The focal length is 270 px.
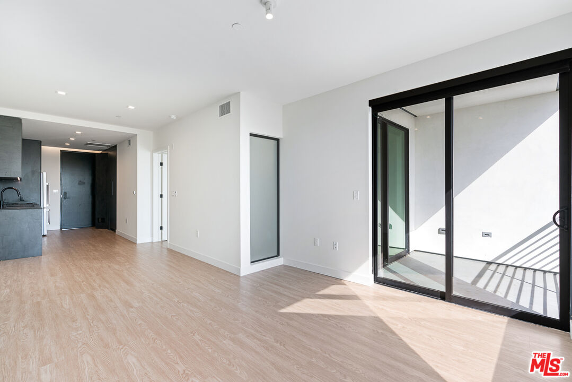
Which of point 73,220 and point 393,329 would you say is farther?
point 73,220

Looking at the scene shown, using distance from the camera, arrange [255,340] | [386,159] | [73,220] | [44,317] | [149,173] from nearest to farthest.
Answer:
[255,340], [44,317], [386,159], [149,173], [73,220]

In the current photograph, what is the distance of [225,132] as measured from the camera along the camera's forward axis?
4.34 m

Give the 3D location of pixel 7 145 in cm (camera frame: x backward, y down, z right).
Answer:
(-495, -83, -511)

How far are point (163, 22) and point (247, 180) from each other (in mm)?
2285

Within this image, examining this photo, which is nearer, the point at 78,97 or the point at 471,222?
the point at 471,222

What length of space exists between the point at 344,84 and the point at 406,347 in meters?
3.20

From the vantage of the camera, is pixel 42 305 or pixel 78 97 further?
pixel 78 97

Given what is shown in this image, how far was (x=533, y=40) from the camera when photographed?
247cm

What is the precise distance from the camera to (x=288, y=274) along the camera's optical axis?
161 inches

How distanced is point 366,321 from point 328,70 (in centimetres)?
286

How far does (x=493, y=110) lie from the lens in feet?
9.26

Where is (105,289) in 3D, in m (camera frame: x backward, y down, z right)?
(-3.47, 1.27, -2.33)

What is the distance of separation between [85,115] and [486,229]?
22.2 feet

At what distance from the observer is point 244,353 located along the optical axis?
2.12 m

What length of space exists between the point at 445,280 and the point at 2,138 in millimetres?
7414

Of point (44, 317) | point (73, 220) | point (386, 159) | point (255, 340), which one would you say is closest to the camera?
point (255, 340)

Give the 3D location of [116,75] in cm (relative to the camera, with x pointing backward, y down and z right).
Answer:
(-341, -146, -214)

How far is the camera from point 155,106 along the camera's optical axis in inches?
185

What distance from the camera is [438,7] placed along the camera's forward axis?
2195mm

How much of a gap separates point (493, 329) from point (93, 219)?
10788 mm

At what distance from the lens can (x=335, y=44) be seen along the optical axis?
8.96ft

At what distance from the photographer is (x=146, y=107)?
4.79 metres
